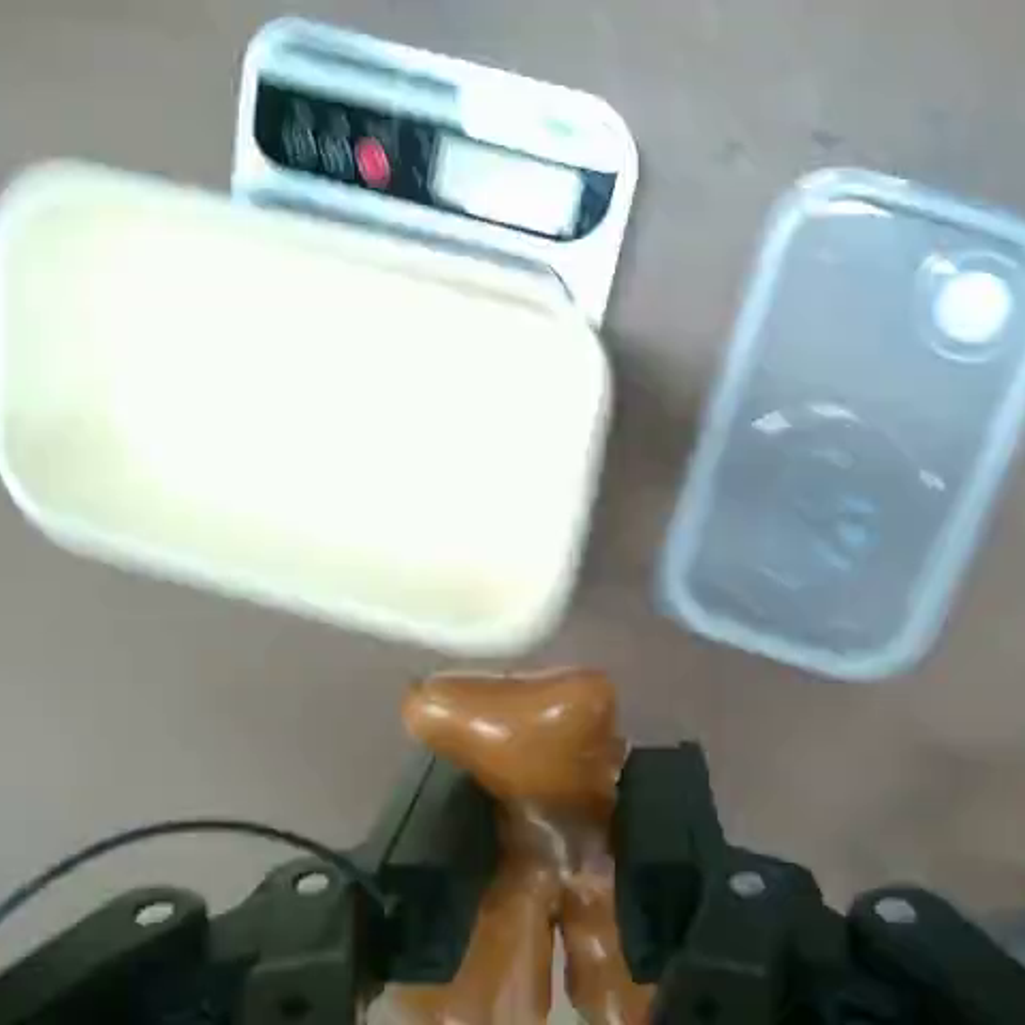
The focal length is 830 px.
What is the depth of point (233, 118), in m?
0.323
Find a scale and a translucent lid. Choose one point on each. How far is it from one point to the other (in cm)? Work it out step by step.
Scale: at (361, 129), depth ≈ 30.1 cm
Translucent lid: at (902, 319), depth ≈ 31.3 cm
Difference across the image ≈ 21.3 cm
Depth difference = 31.3 − 30.1 = 1.2 cm
Distance = √(difference across the image² + depth difference²) = √(21.3² + 1.2²) = 21.3 cm
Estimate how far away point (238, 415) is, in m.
0.319
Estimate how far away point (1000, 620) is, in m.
0.342
